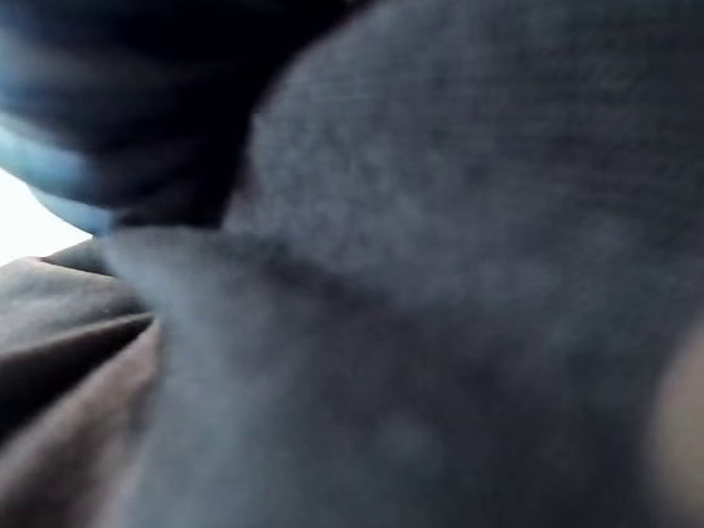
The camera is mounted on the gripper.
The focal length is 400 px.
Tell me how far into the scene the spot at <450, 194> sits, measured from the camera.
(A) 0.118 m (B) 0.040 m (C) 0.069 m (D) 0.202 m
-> C
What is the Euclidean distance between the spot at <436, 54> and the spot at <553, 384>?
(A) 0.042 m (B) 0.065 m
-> B
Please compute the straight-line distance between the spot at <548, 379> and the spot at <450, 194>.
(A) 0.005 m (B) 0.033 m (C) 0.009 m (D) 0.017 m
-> B
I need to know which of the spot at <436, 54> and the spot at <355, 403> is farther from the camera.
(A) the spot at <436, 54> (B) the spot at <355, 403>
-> A
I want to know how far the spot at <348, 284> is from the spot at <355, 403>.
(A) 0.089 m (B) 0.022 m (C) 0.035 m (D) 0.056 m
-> B
